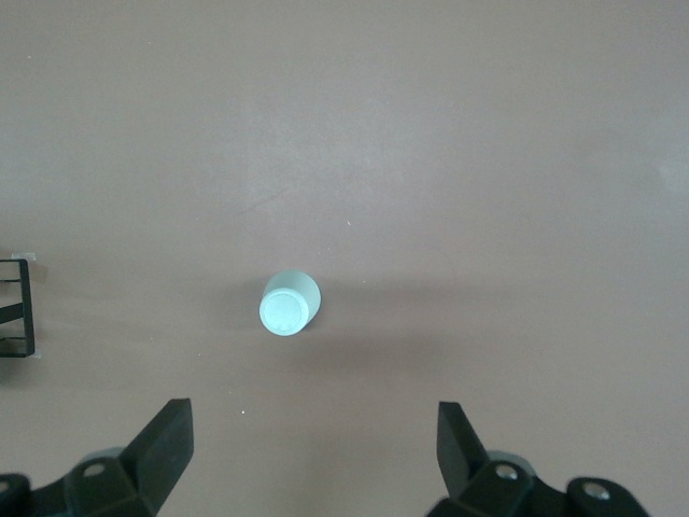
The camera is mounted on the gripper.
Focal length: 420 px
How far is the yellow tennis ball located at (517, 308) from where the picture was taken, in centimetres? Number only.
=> Yellow tennis ball not visible
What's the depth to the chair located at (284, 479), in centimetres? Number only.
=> No chair in view
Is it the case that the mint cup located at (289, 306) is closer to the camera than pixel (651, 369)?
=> Yes
